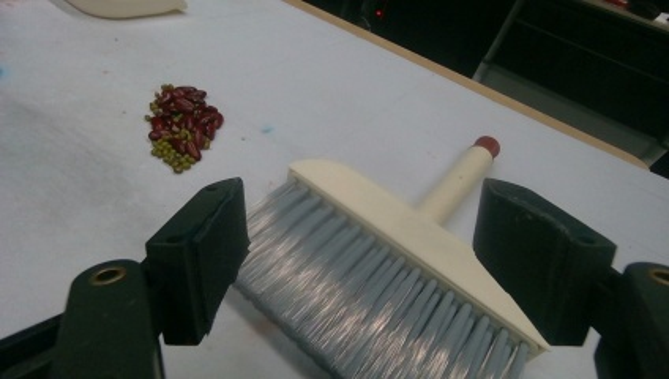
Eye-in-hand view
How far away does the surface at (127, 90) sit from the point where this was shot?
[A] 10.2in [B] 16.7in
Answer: A
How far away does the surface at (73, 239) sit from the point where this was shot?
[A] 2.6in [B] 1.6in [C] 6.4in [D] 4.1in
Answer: C
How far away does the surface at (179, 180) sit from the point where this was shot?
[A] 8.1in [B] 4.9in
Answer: A
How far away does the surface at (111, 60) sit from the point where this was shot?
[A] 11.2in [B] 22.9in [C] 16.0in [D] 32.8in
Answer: A
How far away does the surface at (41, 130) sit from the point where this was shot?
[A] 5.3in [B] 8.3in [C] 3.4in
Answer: B
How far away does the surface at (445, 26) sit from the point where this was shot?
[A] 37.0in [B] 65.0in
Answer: B
